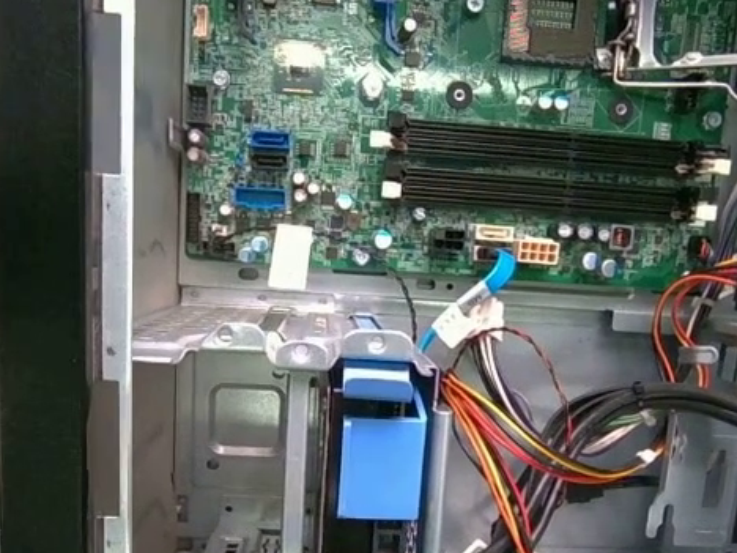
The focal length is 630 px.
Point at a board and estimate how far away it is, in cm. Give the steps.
Location: (281, 60)
Edges: (189, 105), (720, 135)
Size in the image = sqrt((720 - 189)^2 + (135 - 105)^2) = 532 px
Actual size: about 24.0 cm
Distance from the camera = focal length * actual size / size in the image = 630 * 24.0 / 532 = 28.4 cm
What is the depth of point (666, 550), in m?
0.315
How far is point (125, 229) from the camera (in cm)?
13.3
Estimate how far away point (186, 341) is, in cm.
15.4
